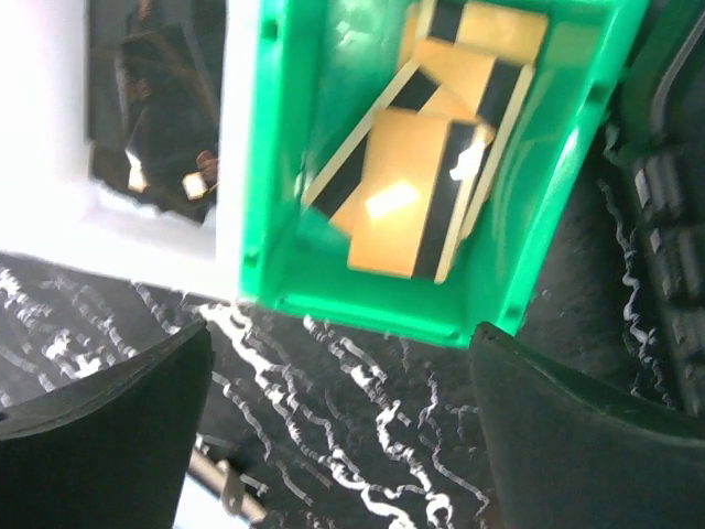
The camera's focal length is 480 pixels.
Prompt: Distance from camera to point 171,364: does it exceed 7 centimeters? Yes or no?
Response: yes

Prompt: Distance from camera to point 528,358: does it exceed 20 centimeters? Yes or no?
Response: no

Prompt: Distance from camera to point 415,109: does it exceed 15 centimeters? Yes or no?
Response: yes

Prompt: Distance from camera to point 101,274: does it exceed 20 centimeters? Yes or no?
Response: yes

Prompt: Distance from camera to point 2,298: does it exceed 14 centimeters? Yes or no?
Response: yes

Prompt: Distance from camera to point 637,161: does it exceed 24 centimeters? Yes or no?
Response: no

